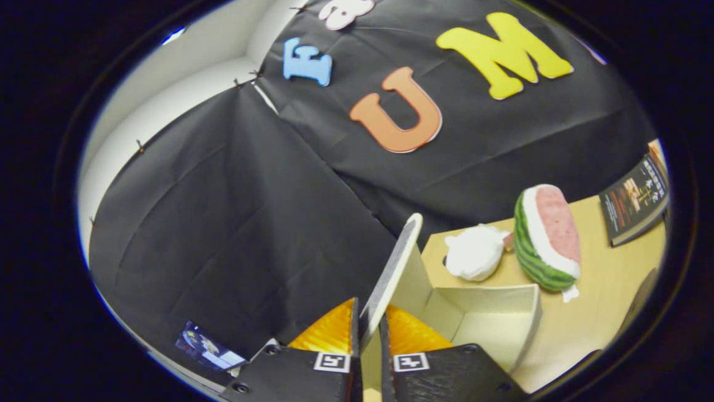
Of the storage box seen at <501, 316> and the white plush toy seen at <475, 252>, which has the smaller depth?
storage box

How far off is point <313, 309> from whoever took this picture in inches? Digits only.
32.0

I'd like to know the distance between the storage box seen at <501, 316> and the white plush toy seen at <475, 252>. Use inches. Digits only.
7.7

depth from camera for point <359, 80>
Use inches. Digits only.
24.9

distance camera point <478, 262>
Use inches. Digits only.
14.8

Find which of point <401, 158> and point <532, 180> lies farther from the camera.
point <401, 158>

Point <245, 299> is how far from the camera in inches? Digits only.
28.7

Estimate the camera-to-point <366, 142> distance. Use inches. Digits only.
31.8

